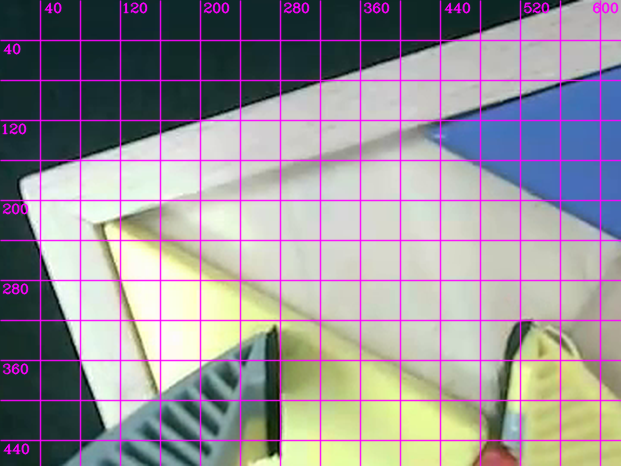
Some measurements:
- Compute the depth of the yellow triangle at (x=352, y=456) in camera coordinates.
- 0.138 metres
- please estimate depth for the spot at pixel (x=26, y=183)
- 0.131 metres
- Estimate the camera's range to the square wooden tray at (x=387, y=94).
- 0.127 metres
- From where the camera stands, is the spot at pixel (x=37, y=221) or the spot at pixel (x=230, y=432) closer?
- The spot at pixel (x=230, y=432)
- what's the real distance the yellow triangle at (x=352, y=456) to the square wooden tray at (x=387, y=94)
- 0.063 metres
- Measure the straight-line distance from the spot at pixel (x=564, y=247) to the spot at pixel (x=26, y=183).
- 0.090 metres
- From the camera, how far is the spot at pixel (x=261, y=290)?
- 0.136 metres
